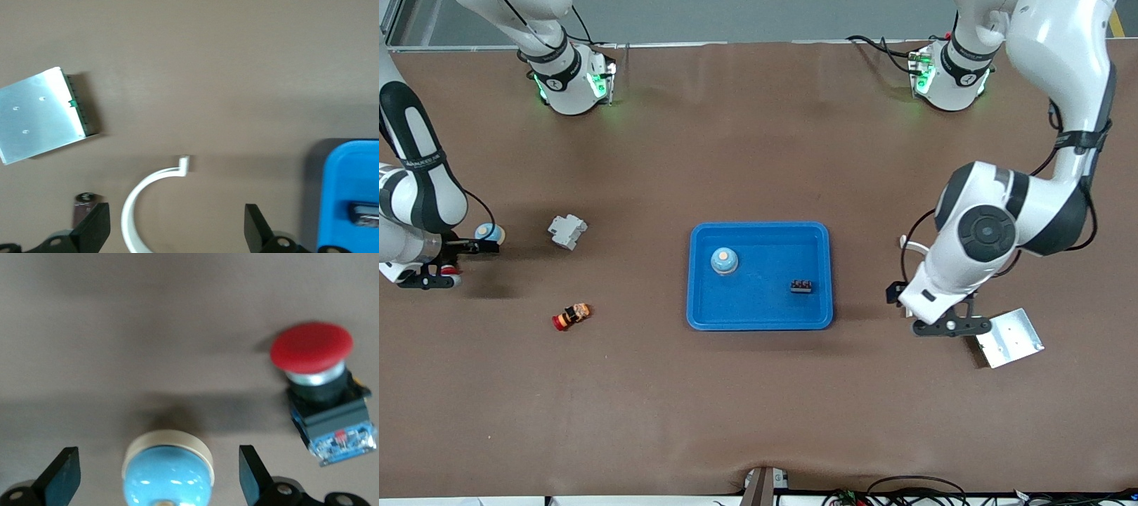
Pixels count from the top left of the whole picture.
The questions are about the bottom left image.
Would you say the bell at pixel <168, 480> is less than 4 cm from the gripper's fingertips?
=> Yep.
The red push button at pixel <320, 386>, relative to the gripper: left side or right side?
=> right
